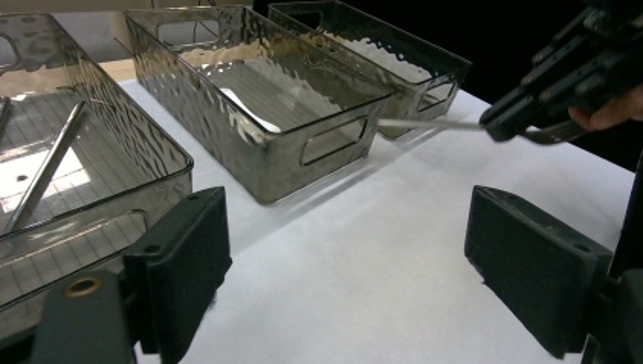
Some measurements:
Q: depth from camera for the surface at (434, 101)
A: The camera is 43.0 cm from the surface at (434, 101).
Q: camera to the surface at (379, 32) distance pls
A: Maybe 52.6 cm.
Q: How far is the surface at (439, 295) from where the picture was taken?
A: Close to 25.3 cm.
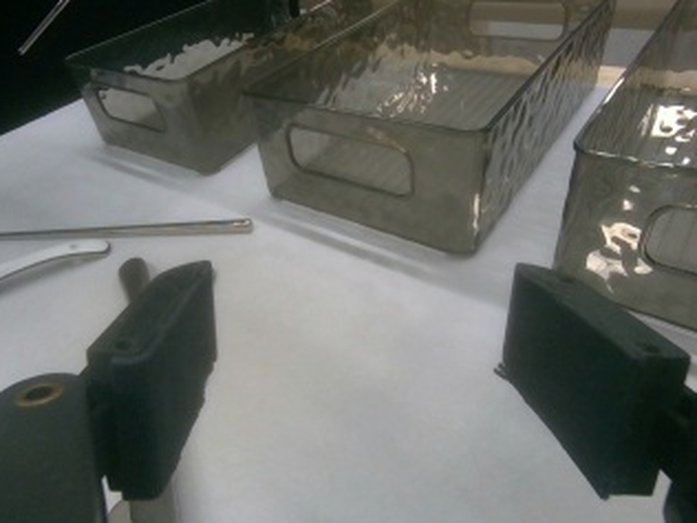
Q: depth from camera for the surface at (281, 54)
A: The camera is 38.4 cm from the surface at (281, 54).
Q: camera to the surface at (501, 237) distance pls
A: Maybe 28.0 cm.
Q: How far is the surface at (221, 281) from where the picture was taken?
A: Close to 27.5 cm.
